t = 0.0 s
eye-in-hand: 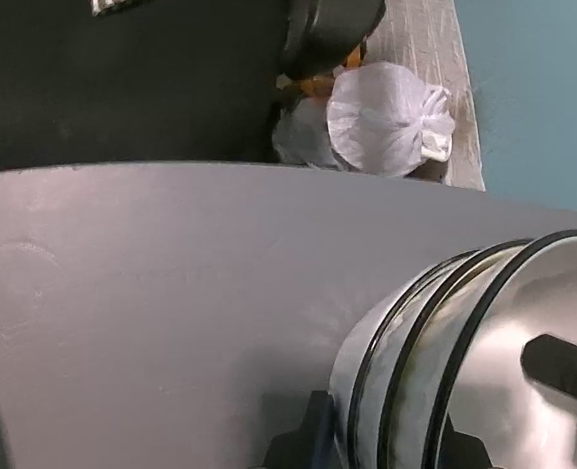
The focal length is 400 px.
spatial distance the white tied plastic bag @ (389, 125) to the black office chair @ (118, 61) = 381 millimetres
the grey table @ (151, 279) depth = 141 millimetres
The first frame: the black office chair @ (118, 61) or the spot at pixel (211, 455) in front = The spot at pixel (211, 455)
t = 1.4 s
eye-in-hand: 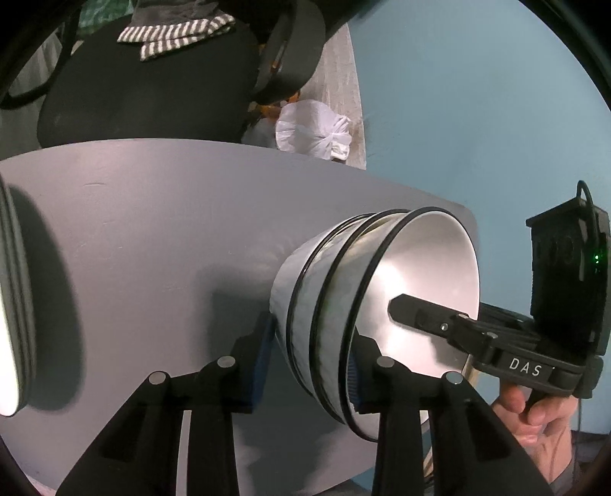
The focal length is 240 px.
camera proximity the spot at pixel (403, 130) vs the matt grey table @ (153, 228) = The matt grey table @ (153, 228)
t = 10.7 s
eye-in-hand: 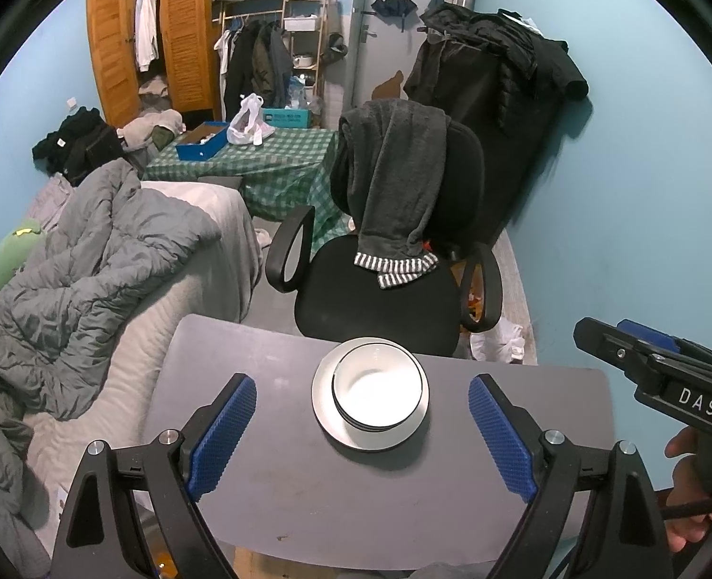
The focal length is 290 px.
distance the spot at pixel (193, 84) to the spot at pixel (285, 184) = 1230 millimetres
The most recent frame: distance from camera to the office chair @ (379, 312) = 776 millimetres
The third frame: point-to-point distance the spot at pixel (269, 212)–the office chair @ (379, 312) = 1031 millimetres
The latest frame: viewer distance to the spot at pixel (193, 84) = 1461 millimetres
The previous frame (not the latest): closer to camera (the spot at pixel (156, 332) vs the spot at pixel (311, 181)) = The spot at pixel (156, 332)
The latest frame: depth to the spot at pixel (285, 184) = 1411 millimetres
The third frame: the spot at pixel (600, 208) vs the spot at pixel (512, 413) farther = The spot at pixel (600, 208)
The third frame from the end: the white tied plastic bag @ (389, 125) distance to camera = 556 millimetres
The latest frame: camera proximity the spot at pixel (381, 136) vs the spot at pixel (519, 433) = The spot at pixel (519, 433)
